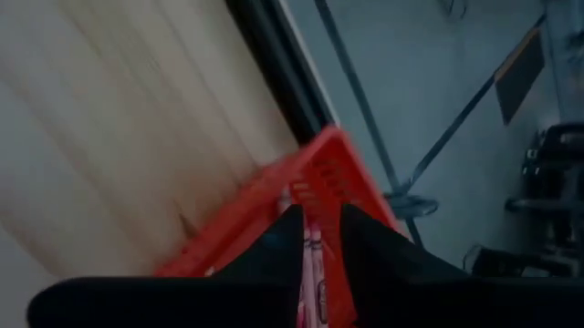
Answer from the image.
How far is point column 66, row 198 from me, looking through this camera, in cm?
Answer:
11.9 cm
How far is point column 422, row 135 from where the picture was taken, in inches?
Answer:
70.2 in
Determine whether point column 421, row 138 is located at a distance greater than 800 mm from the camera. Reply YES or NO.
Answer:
YES
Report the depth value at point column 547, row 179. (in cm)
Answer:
274.2 cm
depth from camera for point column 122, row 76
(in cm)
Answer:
13.3 cm
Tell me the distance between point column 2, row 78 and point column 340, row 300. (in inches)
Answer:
8.1 in
